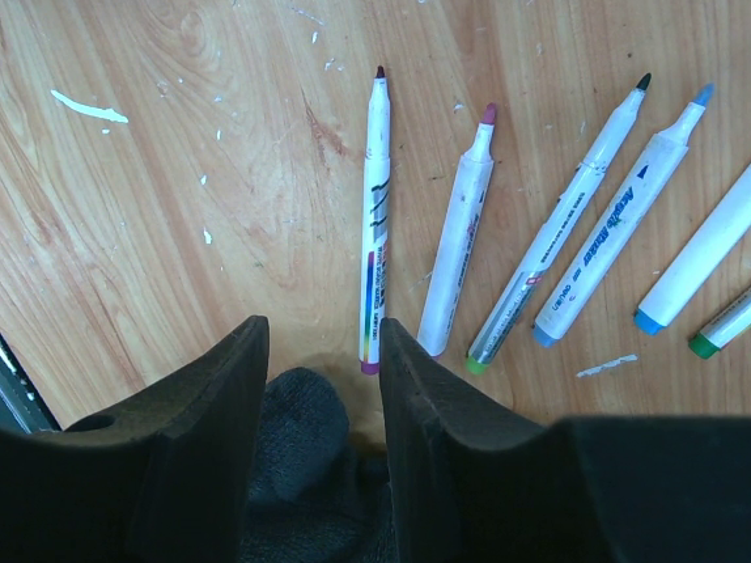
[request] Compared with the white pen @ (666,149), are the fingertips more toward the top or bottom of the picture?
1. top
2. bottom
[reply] 2.
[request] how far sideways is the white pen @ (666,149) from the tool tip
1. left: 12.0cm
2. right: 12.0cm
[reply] 2.
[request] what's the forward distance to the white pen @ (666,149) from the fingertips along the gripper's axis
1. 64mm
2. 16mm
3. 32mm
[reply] 1.
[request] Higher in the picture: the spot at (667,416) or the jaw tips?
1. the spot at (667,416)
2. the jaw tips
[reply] 2.
